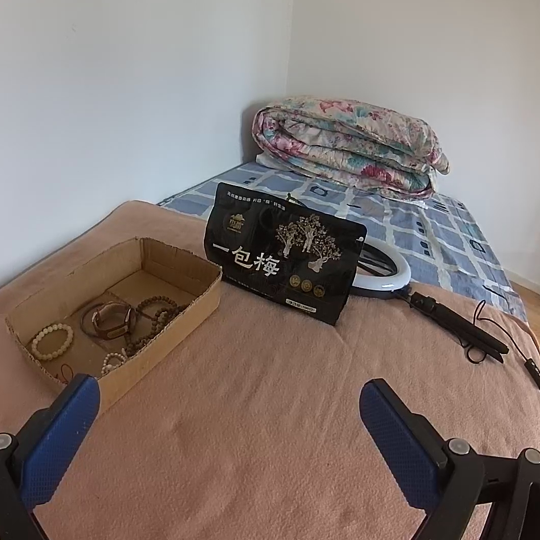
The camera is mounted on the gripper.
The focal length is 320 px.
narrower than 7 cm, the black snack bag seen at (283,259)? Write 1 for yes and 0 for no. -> 0
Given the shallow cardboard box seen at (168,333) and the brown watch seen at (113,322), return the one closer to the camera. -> shallow cardboard box
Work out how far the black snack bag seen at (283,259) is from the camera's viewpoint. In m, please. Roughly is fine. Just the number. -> 0.45
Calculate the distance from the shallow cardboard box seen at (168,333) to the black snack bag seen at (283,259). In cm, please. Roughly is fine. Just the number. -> 20
